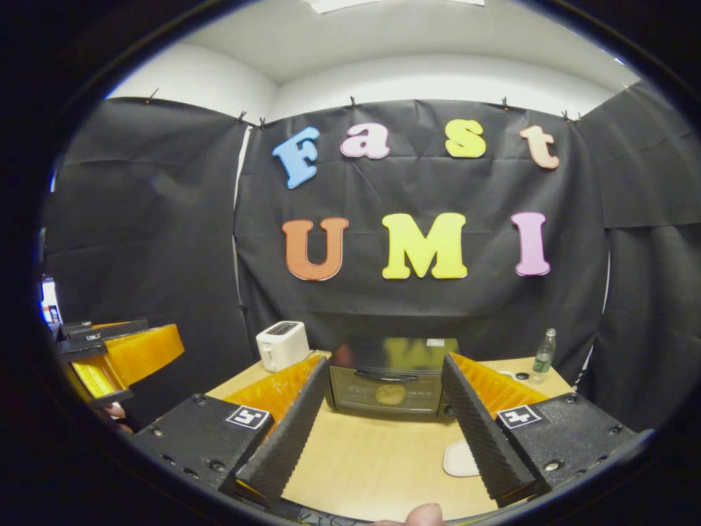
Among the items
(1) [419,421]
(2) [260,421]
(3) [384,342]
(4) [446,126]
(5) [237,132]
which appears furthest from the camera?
(5) [237,132]

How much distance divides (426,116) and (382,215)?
0.632m

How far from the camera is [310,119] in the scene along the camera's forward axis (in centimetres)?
103.4

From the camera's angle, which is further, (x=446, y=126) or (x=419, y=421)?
(x=446, y=126)

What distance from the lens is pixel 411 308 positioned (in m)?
0.927

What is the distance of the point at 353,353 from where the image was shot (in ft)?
1.862

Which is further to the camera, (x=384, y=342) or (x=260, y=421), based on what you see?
(x=384, y=342)

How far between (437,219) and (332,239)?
462 mm

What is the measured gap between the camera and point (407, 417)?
0.470 metres

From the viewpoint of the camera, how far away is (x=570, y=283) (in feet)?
2.189

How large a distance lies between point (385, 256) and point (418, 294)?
230 mm

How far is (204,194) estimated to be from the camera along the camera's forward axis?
96.5 centimetres

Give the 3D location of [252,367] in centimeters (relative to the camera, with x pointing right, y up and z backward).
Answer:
(-40.4, -45.7, -77.4)

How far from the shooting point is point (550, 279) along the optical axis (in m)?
0.712

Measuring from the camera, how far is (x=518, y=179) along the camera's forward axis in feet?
2.514

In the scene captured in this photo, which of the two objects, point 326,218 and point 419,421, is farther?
point 326,218

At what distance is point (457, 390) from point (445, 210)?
92.9 centimetres

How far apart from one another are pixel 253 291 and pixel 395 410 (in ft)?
2.793

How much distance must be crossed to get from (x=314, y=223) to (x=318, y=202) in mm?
110

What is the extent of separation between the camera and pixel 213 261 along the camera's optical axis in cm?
97.9

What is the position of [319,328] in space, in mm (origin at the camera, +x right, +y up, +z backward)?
(-149, -337, -1028)

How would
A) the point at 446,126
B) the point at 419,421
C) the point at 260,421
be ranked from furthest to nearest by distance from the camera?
1. the point at 446,126
2. the point at 419,421
3. the point at 260,421

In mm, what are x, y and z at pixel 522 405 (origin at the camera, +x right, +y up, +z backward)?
(72, -72, -62)
